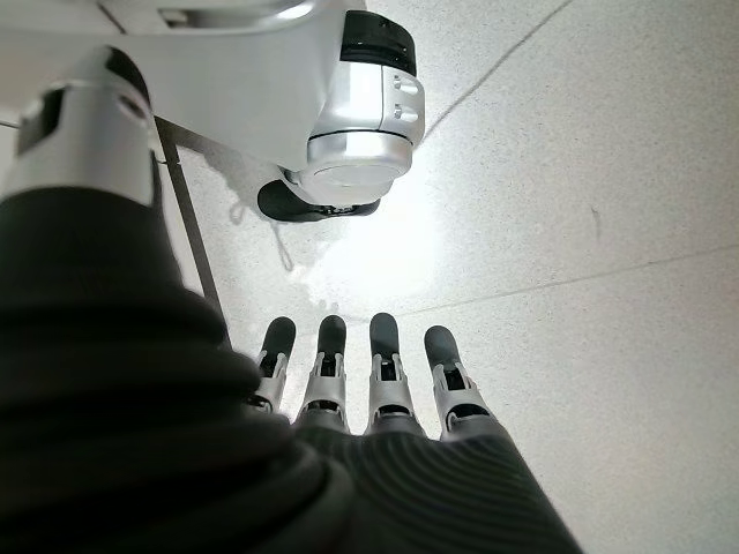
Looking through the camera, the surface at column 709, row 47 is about 532mm away.
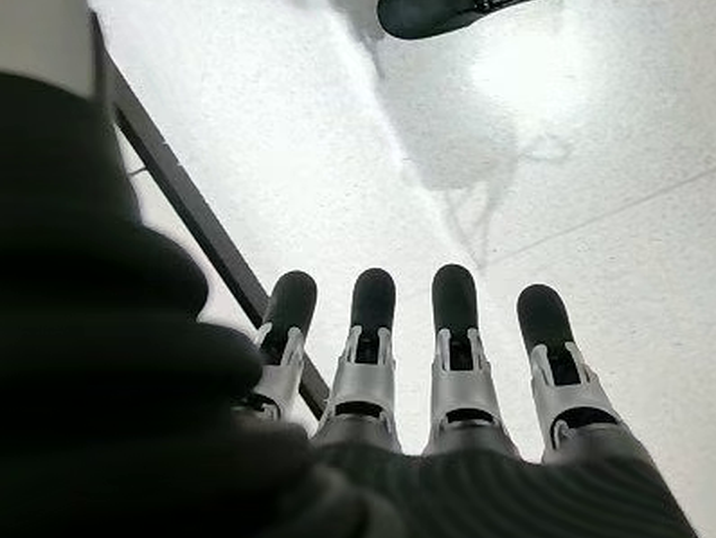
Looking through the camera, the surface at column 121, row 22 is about 576mm away.
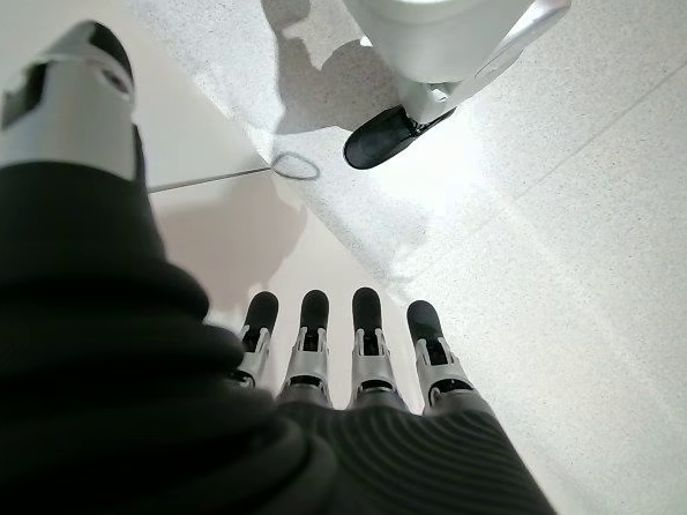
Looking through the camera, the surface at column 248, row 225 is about 280mm away.
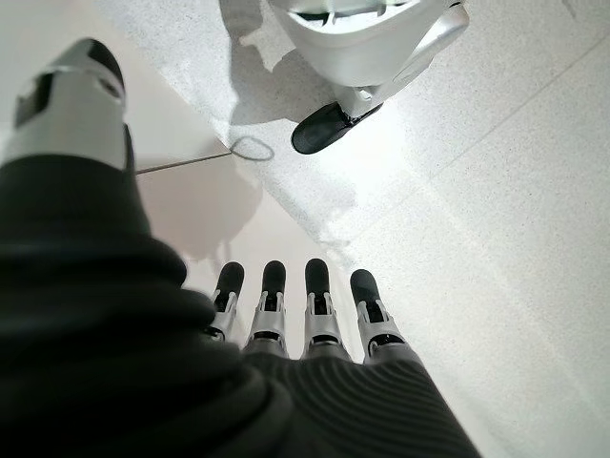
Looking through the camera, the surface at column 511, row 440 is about 714mm away.
